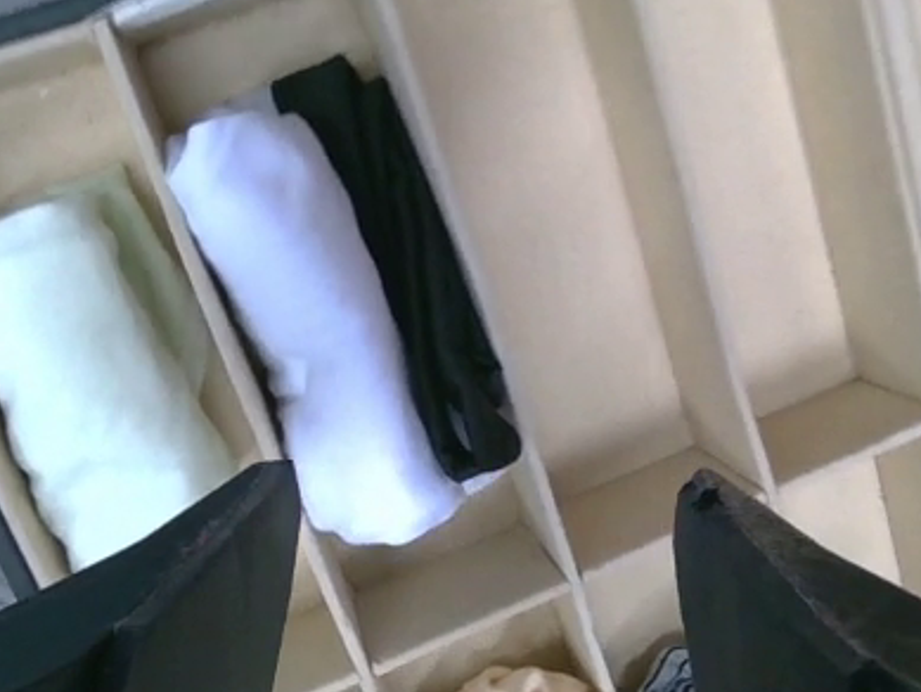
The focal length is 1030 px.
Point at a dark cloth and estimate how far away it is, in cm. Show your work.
Pixel: (346, 107)
Endpoints: (318, 64), (501, 468)
Apparent span = √((501 - 318)² + (468 - 64)²) = 444 px
Real span ≈ 10.7 cm
Depth = focal length × real span / apparent span = 1030 × 10.7 / 444 = 24.8 cm
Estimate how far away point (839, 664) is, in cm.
7.7
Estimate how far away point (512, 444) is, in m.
0.241
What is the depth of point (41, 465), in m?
0.227
